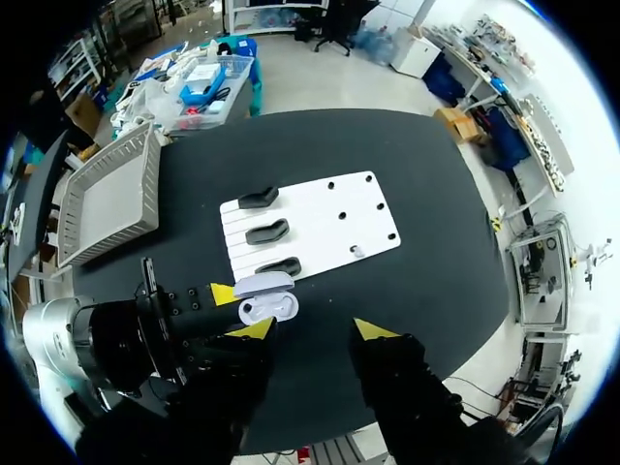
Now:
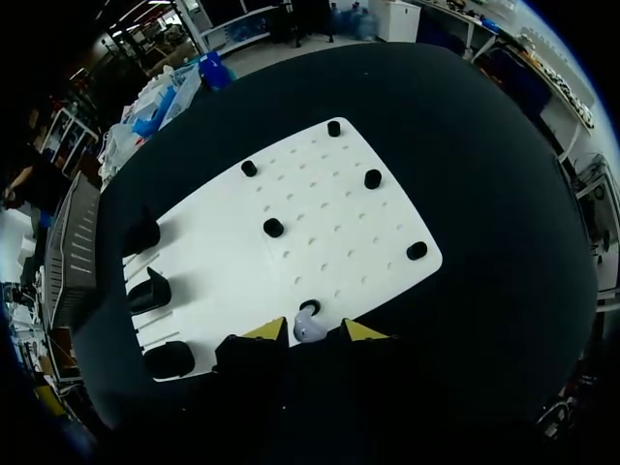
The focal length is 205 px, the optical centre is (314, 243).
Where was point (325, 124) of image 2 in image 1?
[365, 174]
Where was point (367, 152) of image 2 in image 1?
[380, 194]
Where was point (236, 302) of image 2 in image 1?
[321, 243]
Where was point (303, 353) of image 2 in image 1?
[345, 269]
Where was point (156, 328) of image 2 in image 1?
[260, 255]
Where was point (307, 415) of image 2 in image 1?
[342, 303]
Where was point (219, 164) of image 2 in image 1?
[308, 173]
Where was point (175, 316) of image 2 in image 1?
[279, 248]
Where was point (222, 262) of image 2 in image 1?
[315, 224]
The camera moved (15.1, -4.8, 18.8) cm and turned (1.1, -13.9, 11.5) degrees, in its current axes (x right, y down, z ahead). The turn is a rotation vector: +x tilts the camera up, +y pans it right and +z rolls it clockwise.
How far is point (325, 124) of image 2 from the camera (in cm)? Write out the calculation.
In image 1: (365, 174)
Lens distortion: too large to triangulate
Estimated depth ≈ 16.6 cm
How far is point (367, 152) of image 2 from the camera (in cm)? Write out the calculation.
In image 1: (380, 194)
Lens distortion: too large to triangulate
Estimated depth ≈ 15.4 cm
